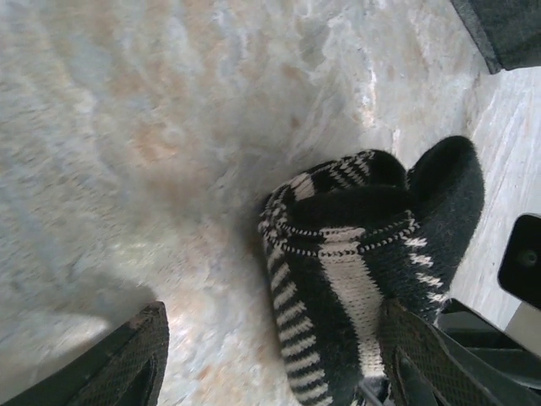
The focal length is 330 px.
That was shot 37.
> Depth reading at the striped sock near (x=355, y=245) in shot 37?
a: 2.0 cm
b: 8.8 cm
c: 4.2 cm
b
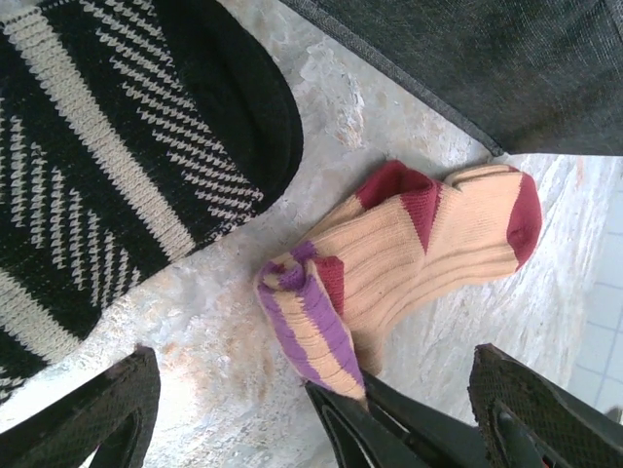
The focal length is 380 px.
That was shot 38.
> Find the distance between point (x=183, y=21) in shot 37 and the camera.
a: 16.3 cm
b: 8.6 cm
b
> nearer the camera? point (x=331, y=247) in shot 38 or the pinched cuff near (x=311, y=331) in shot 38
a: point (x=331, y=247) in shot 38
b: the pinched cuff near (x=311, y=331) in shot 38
b
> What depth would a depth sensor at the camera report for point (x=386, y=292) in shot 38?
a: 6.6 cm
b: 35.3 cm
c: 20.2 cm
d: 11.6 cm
c
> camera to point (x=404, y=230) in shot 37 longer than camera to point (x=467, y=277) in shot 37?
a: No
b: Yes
a
